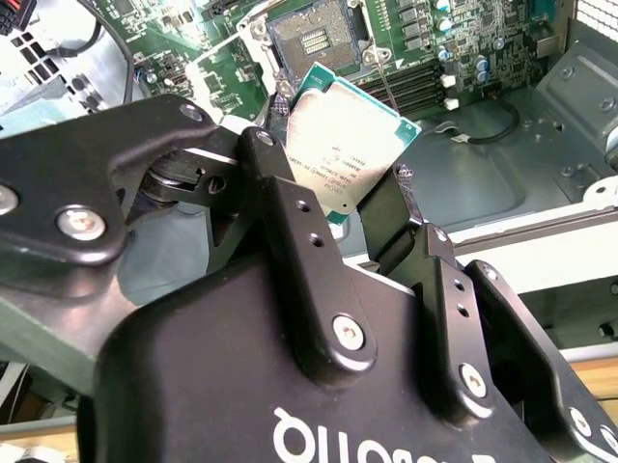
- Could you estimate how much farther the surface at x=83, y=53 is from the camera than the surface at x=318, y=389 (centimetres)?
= 24.5
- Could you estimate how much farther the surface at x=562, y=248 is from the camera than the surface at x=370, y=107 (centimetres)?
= 8.4
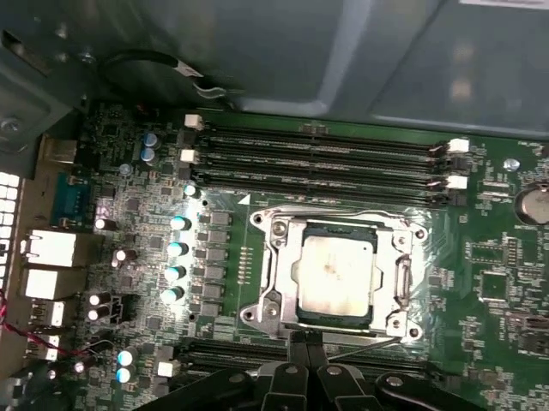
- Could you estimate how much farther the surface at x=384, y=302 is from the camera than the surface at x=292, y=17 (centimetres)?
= 6.4
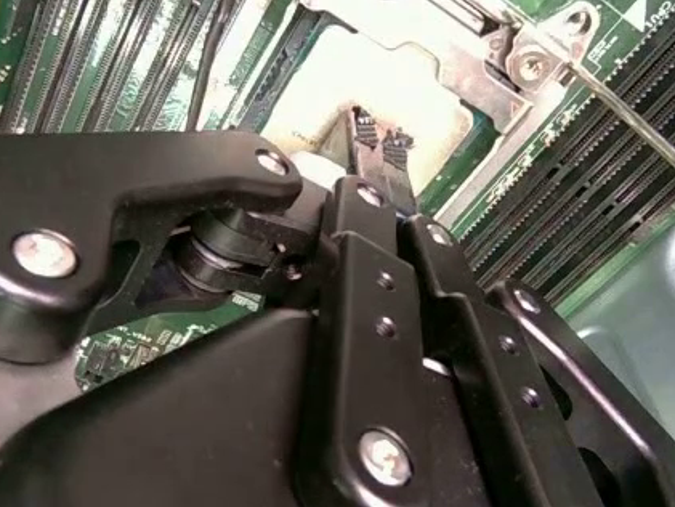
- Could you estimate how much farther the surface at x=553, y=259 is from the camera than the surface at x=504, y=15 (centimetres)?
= 4.3
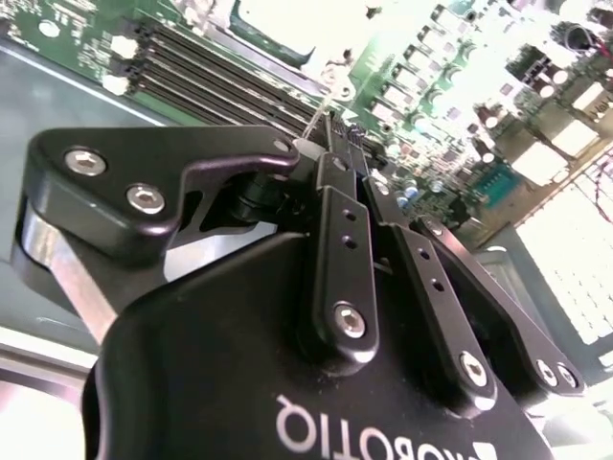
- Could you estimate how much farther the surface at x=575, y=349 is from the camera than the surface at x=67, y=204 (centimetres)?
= 8.7
